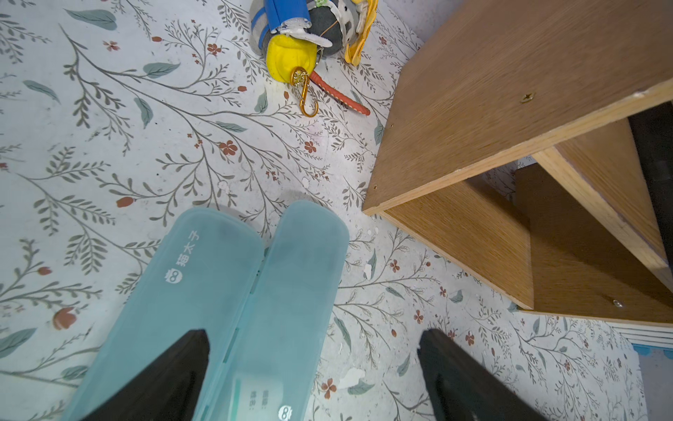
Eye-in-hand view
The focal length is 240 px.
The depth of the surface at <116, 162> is 0.186 metres.
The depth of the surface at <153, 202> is 0.190 metres.
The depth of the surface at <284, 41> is 0.230 metres.
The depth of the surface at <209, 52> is 0.242 metres.
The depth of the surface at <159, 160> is 0.199 metres.
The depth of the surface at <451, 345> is 0.080 metres.
